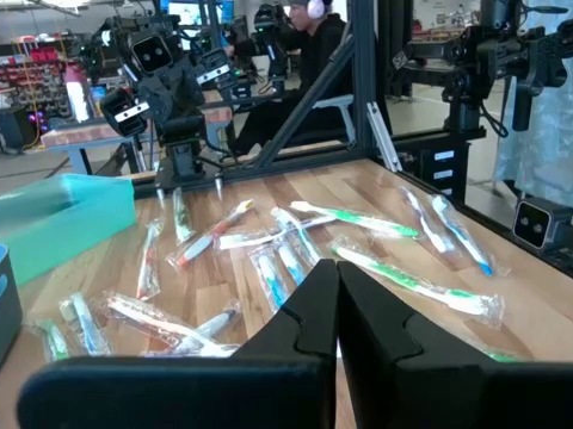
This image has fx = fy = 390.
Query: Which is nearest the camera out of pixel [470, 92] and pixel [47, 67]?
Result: Pixel [470, 92]
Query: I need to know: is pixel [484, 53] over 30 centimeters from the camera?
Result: Yes
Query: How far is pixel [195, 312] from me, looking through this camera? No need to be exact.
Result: ~39 centimeters
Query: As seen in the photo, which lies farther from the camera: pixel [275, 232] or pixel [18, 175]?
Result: Pixel [18, 175]
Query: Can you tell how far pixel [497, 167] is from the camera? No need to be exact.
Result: ~222 centimeters
